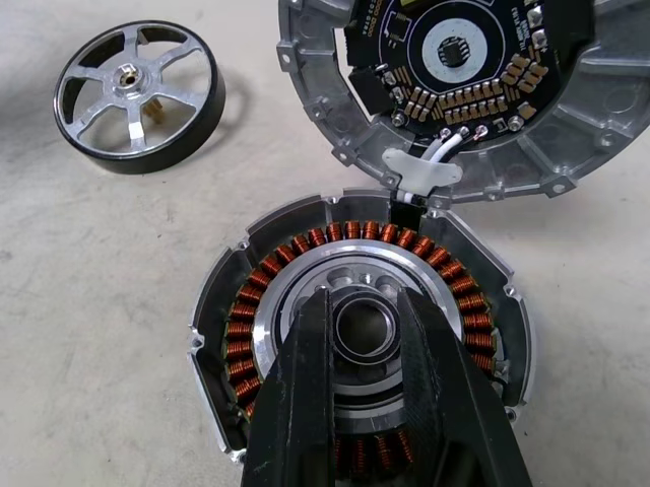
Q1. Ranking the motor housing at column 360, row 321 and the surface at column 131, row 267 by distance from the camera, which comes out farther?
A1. The surface at column 131, row 267.

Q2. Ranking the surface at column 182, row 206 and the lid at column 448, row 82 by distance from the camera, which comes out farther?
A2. The surface at column 182, row 206.

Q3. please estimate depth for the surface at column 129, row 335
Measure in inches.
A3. 5.6 in.

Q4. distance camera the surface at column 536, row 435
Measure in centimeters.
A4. 11.2 cm.

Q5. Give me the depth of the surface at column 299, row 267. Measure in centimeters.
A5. 11.2 cm.

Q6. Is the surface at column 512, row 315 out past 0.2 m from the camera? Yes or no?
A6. No.

